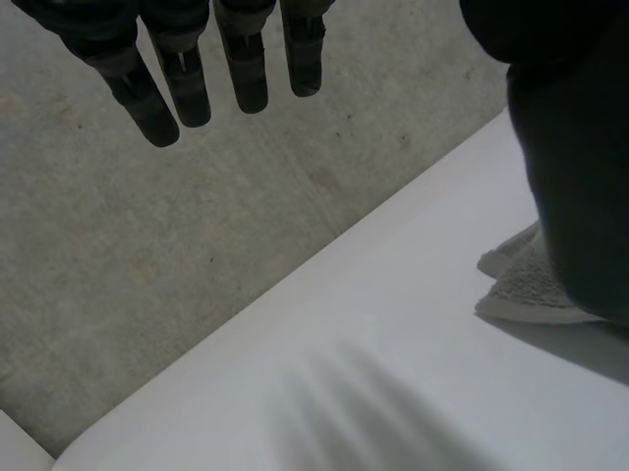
The surface at (270, 61) and the surface at (185, 355) are 51 cm apart.
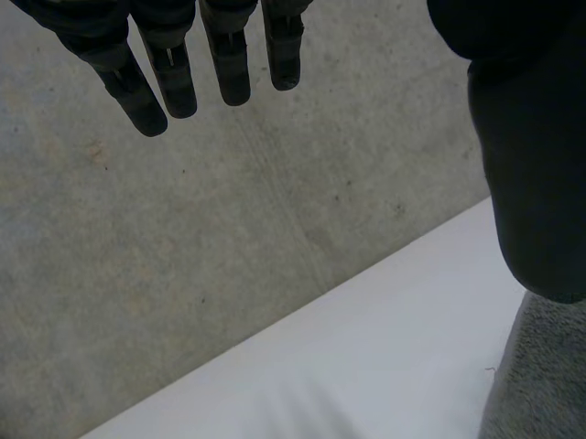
The surface at (485, 243) and the surface at (15, 208) are 74 cm apart.
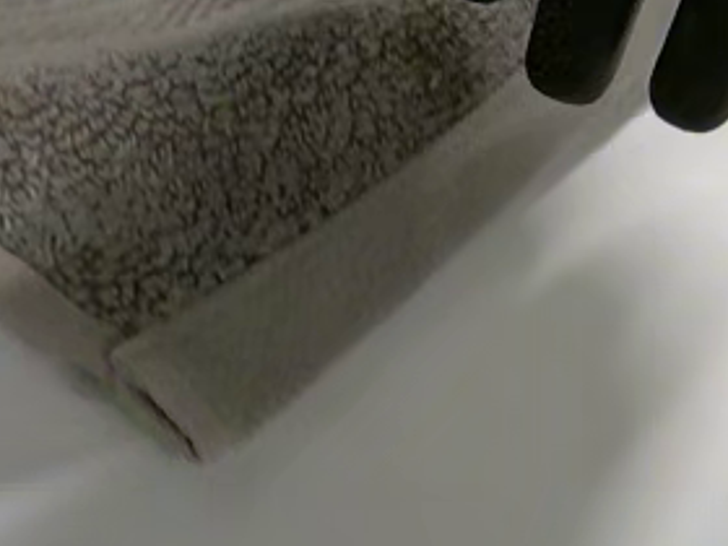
The surface at (162, 204) and the surface at (419, 508) are 7 cm apart.
